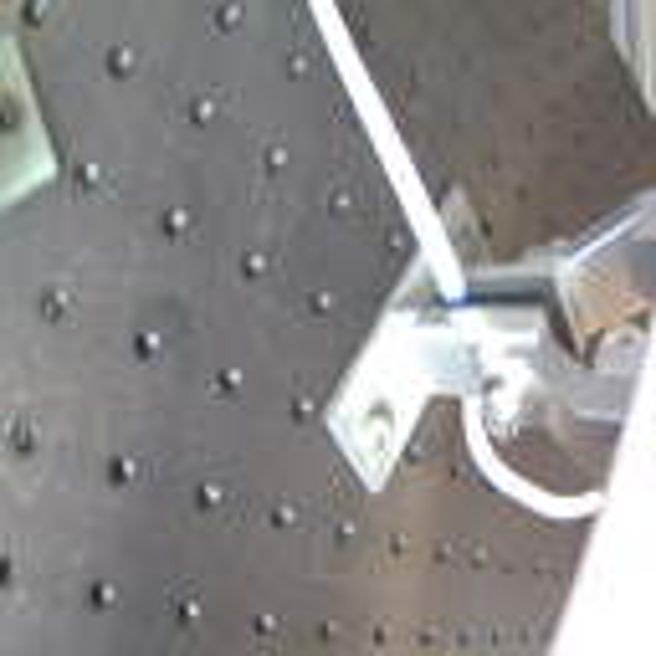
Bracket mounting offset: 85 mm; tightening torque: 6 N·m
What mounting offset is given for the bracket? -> The bracket's mounting offset is 85 mm.
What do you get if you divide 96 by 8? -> Dividing 96 by 8 gives 12.
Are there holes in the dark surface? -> Yes, the dark surface is dotted with rows of small holes.
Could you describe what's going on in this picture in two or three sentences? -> A dark grey metal surface covered in rows of small holes fills most of the view. On the right, a silvery metal assembly is mounted on a pale plate, with a white cord-like piece running up from it and another white loop curving below. Part of another pale plate shows at the left edge, and a bright white shape fills the lower right corner.
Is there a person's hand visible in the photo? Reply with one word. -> No
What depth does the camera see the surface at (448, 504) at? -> 207 mm
